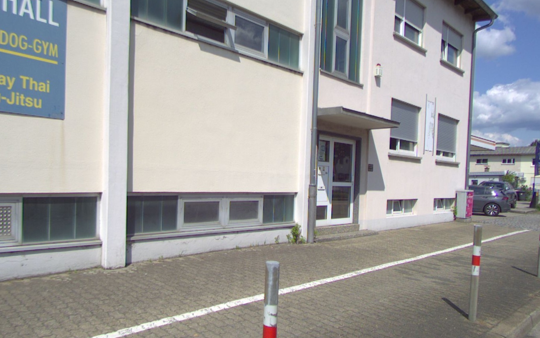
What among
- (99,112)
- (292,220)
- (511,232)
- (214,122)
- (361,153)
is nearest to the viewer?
(99,112)

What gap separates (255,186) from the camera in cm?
747

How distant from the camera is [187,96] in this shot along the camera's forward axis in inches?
249

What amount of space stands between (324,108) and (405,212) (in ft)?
17.7

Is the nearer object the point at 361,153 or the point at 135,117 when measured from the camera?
the point at 135,117

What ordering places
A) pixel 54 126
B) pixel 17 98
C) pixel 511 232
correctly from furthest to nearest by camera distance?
1. pixel 511 232
2. pixel 54 126
3. pixel 17 98

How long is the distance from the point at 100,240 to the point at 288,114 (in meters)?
4.44

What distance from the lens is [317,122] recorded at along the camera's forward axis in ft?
29.4

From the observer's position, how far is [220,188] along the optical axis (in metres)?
6.83

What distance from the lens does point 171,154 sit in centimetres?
611

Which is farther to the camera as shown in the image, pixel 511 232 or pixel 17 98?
pixel 511 232

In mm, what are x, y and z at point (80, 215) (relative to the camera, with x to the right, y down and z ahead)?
(-2545, 590, 5037)

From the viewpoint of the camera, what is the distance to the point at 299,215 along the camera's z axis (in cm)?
839

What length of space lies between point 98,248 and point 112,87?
6.98 ft

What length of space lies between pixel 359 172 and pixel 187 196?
17.4 feet

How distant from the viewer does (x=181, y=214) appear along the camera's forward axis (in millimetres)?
6277

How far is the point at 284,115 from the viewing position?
802 centimetres

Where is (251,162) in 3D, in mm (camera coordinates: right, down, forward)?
(-348, -116, 7401)

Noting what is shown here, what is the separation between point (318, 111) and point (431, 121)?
20.5 feet

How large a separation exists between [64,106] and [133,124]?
101 centimetres

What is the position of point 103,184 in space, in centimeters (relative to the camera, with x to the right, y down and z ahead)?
(-231, 20, 527)

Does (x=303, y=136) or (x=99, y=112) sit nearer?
(x=99, y=112)

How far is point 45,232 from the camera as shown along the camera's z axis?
4.69 metres
